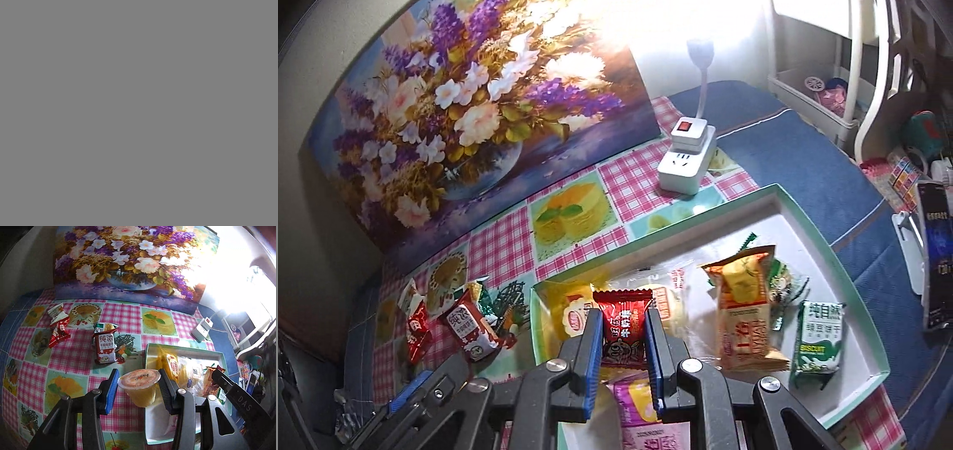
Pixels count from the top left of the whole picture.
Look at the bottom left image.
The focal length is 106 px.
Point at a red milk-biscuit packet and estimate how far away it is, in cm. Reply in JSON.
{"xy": [105, 349], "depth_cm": 21.4}
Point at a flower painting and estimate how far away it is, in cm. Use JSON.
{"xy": [127, 260], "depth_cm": 25.3}
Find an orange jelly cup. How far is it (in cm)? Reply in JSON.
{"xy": [140, 388], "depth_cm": 9.3}
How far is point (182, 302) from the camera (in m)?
0.361
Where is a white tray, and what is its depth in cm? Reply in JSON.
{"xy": [183, 350], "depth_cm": 27.4}
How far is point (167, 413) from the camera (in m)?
0.198
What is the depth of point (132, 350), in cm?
26.8
